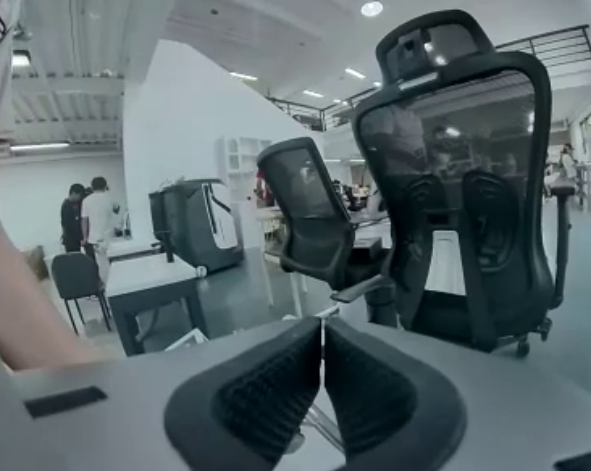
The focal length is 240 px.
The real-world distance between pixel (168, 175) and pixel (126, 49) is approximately 5.3 feet.
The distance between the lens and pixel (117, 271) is 3.9 feet.
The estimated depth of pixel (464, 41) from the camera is 1.2 feet.
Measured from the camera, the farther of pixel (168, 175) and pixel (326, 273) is pixel (168, 175).
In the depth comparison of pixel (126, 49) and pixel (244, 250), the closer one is pixel (126, 49).
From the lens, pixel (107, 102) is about 10.2 feet away.
